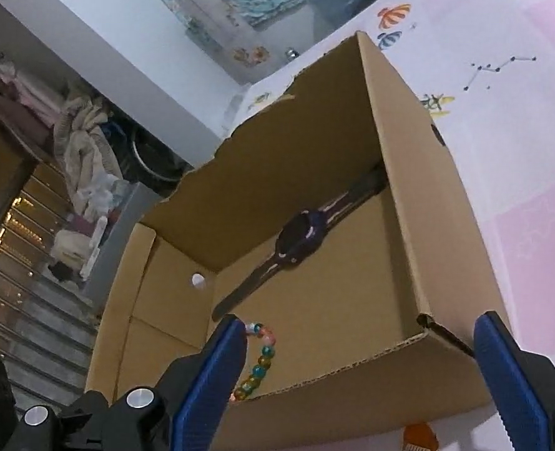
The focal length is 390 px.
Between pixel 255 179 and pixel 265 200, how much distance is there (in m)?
0.025

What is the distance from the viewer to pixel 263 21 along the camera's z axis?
188.8 cm

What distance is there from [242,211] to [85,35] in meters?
1.682

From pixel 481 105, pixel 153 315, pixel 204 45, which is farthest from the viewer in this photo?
pixel 204 45

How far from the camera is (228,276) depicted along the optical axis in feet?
1.353

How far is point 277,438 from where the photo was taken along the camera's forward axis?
0.203m

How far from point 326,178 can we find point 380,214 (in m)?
0.065

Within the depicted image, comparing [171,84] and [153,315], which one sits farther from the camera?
[171,84]

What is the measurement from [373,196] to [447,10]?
0.916 ft

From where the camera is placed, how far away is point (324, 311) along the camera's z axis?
27.9cm

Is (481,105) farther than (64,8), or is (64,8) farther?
(64,8)

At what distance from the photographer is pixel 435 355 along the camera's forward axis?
0.100 m

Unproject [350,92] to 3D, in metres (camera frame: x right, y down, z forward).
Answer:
(0.052, -0.100, 0.271)

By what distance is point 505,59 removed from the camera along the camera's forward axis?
26.1 centimetres

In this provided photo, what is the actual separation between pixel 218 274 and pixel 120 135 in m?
1.893

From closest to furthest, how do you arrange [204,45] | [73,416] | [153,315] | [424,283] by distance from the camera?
[73,416] < [424,283] < [153,315] < [204,45]

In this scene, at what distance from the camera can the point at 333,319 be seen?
0.269 m

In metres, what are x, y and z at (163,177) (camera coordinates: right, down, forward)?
(-0.682, -0.280, 2.205)

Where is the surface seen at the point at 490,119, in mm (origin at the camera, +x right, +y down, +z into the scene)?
(157, -81, 249)

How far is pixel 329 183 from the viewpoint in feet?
1.092

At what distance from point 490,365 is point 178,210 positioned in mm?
328

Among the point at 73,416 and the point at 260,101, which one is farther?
the point at 260,101

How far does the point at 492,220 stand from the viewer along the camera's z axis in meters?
0.209
